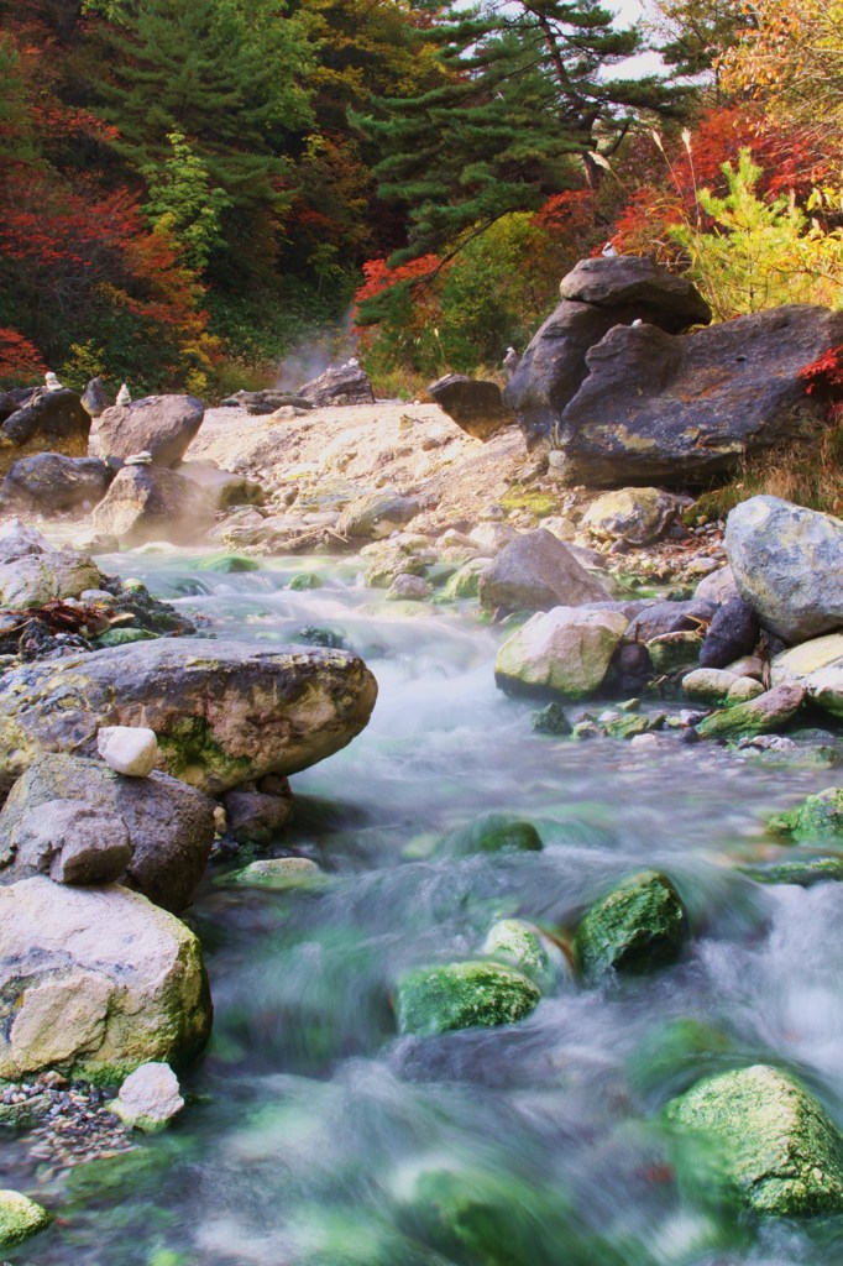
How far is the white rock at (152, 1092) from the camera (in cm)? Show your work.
Opposite edges: (123, 1123), (174, 1072)
Physical span ≈ 16.3 cm
Apparent span = √((174 - 123)² + (1123 - 1072)²) = 72 px
Focal length ≈ 1010 px
Distance = focal length · physical span / apparent span = 1010 · 16.3 / 72 = 228.7 cm
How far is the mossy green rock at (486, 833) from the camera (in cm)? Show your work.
Opposite edges: (441, 847), (542, 841)
Physical span ≈ 38.2 cm
Apparent span = √((542 - 441)² + (847 - 841)²) = 101 px
Distance = focal length · physical span / apparent span = 1010 · 38.2 / 101 = 382.0 cm
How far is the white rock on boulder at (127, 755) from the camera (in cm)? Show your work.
Opposite edges: (97, 750), (159, 750)
Physical span ≈ 18.8 cm
Apparent span = 159 - 97 = 62 px
Distance = focal length · physical span / apparent span = 1010 · 18.8 / 62 = 306.3 cm
